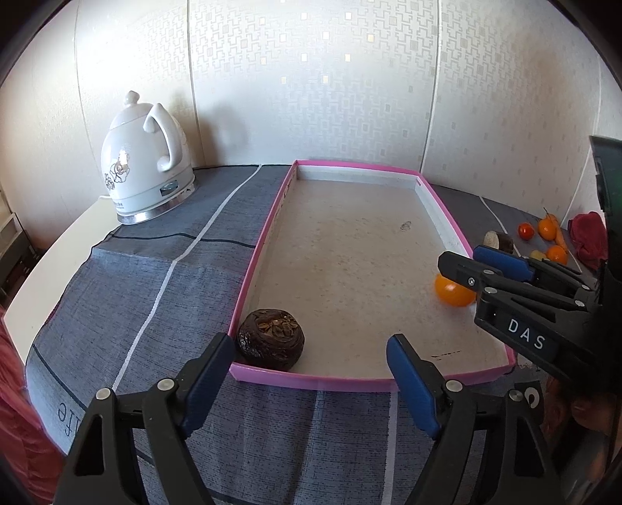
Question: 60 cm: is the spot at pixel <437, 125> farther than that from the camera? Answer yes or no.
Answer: no

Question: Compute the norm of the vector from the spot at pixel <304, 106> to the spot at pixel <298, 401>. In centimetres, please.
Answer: 37.4 cm

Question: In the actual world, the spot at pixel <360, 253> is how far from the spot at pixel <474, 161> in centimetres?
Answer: 29.4 cm

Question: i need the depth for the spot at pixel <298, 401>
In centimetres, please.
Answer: 12.9 cm

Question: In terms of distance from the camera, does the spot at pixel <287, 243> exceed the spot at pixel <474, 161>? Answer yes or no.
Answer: no

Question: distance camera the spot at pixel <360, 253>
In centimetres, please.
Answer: 22.1 cm

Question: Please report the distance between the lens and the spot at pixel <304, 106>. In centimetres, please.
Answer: 30.3 cm

